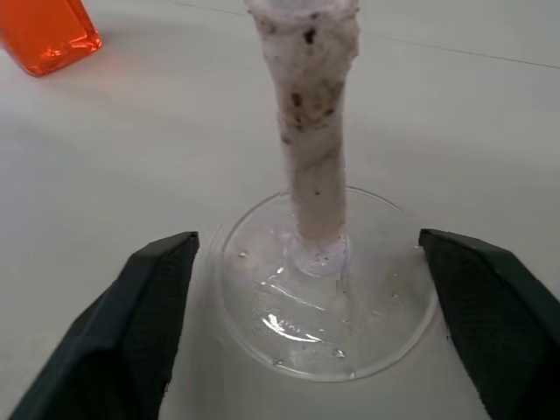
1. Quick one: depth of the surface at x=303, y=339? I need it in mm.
96 millimetres.
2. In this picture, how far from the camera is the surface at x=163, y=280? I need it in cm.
7.3 centimetres.
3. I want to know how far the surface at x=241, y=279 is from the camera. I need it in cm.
10.8 centimetres.
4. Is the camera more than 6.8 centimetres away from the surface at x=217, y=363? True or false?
True.
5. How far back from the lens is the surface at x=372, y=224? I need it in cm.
11.3 centimetres.
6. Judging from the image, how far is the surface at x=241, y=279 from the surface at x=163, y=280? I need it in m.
0.038 metres.
